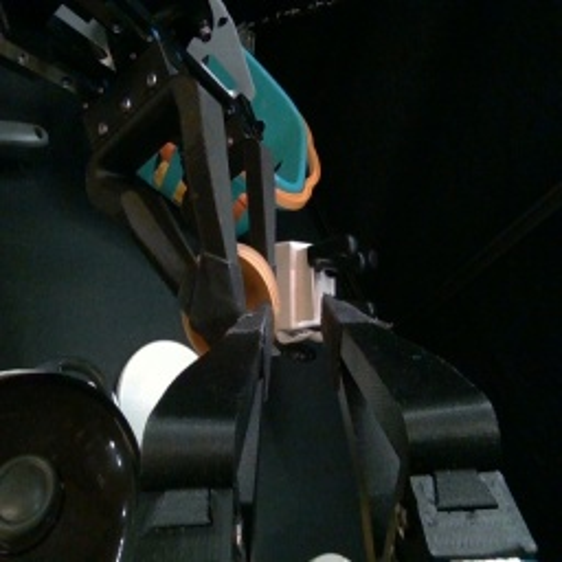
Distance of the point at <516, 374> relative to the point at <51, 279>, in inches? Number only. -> 29.8
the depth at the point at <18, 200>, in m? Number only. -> 0.363
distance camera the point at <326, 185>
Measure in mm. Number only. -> 923
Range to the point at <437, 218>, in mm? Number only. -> 731
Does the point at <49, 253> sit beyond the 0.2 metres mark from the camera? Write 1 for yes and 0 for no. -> 1
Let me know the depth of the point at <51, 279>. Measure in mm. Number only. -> 344
